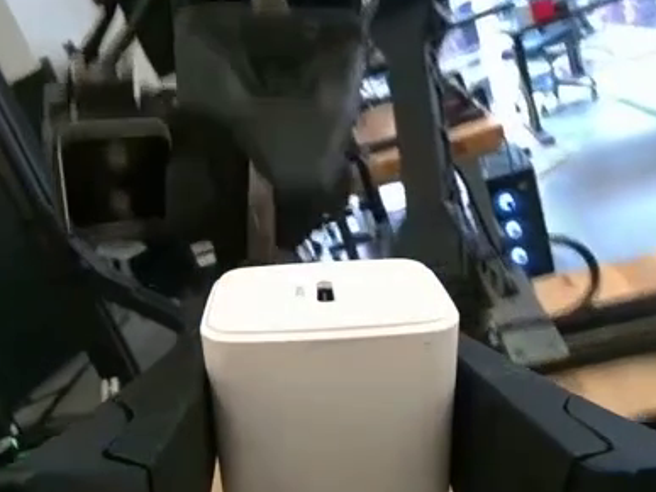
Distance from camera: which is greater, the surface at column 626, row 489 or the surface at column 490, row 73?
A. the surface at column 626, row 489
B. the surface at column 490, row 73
B
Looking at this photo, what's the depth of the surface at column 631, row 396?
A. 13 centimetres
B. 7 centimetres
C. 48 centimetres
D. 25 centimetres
C
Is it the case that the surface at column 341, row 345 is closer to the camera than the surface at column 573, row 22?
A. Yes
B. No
A
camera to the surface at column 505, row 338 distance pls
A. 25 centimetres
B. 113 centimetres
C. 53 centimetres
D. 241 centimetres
C
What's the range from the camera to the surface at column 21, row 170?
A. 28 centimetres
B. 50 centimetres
B
